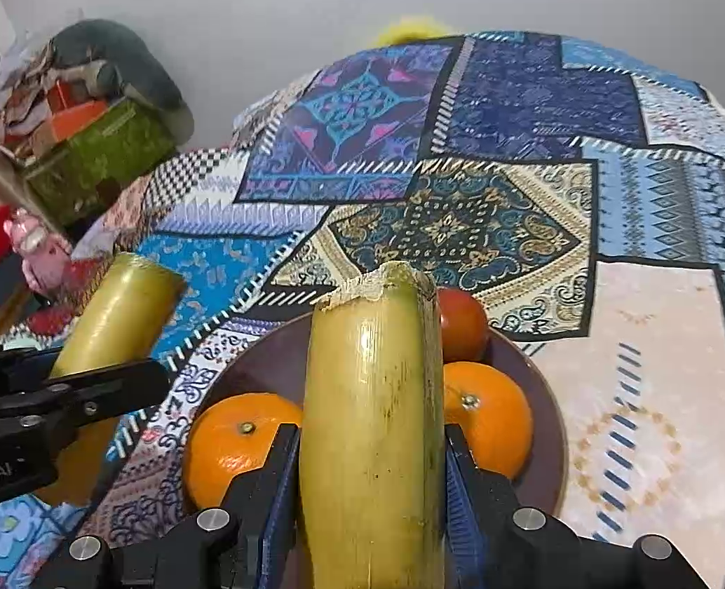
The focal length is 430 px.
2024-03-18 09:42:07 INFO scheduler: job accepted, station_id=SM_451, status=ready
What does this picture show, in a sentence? A black gripper holds a yellow-green cylinder over a dark plate of fruit on a patchwork-patterned cloth.
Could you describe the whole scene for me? A black gripper holds a thick yellow-green cylinder, possibly a plant stalk, above a dark plate with orange citrus fruit and a round red item. The plate rests on a colorful patchwork-patterned cloth, and a similar cylinder is near another black gripper on the left. A pink toy, a green box and other clutter sit in the background by a pale wall.
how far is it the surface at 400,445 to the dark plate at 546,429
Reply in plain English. The straight-line distance between the surface at 400,445 and the dark plate at 546,429 is 13.6 cm.
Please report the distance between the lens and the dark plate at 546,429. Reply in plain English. From the viewpoint of this photo, the dark plate at 546,429 is 19.2 cm away.
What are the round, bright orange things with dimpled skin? Oranges, or similar citrus fruit
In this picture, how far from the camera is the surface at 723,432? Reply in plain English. The range from the camera to the surface at 723,432 is 14.4 cm.
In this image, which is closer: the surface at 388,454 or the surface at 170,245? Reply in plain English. Between the surface at 388,454 and the surface at 170,245, the lens is nearest to the surface at 388,454.
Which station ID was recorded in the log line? SM_451
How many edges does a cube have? 12 edges
